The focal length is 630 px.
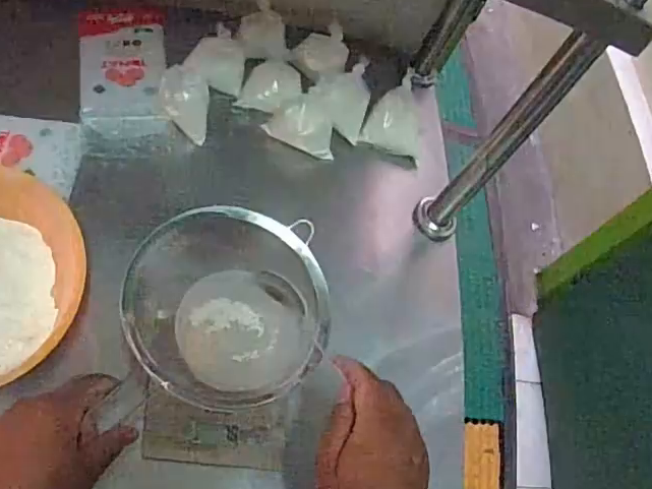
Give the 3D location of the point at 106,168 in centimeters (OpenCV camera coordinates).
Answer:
(-23.9, -9.0, 66.6)

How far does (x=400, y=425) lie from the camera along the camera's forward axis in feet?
1.437

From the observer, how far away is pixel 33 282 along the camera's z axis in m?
0.572

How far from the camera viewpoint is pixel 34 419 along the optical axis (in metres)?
0.379

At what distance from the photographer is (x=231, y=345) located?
54.7 cm

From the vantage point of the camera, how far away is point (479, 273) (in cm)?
175.3

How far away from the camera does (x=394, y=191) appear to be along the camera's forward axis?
0.786 m

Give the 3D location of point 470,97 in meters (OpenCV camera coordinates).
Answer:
(0.530, -0.531, 2.166)

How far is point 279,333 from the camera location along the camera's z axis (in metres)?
0.554

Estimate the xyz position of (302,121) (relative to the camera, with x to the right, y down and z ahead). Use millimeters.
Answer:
(-24, -144, 729)

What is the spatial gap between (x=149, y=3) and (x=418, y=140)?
39.5cm

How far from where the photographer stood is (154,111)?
2.330 ft

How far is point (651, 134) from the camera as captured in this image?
1.564 m
